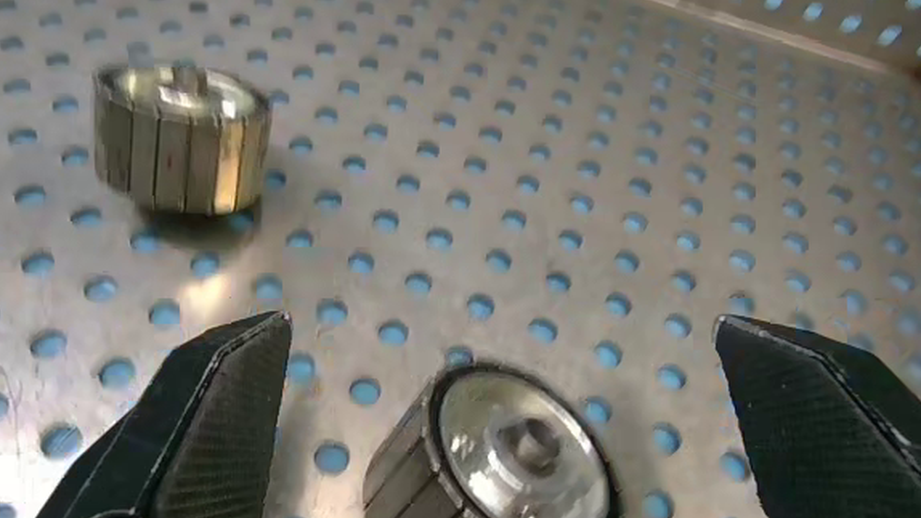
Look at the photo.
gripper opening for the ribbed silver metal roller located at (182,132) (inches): 1.4
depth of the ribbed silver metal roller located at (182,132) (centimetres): 12.8
